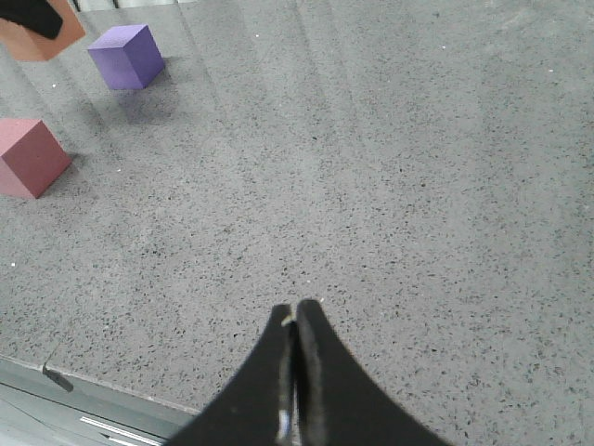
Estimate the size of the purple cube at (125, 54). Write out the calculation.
True span ≈ 9.1 cm
Endpoints: (112, 27), (142, 88)
Apparent span = √((142 − 112)² + (88 − 27)²) = 68 px
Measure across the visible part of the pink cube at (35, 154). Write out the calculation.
True span ≈ 8.0 cm
Endpoints: (35, 120), (35, 197)
Apparent span = 197 − 120 = 77 px
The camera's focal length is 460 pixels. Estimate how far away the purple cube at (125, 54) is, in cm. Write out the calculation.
Depth = focal length × true span / apparent span = 460 × 9.1 / 68 = 61.6 cm
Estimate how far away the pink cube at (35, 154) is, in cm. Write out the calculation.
Depth = focal length × true span / apparent span = 460 × 8.0 / 77 = 47.8 cm
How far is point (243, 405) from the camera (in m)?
0.070
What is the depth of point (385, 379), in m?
0.275
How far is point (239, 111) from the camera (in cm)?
52.1
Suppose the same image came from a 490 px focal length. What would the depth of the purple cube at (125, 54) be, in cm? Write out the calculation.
Depth = focal length × true span / apparent span = 490 × 9.1 / 68 = 65.6 cm
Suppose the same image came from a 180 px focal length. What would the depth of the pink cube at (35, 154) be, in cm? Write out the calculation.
Depth = focal length × true span / apparent span = 180 × 8.0 / 77 = 18.7 cm
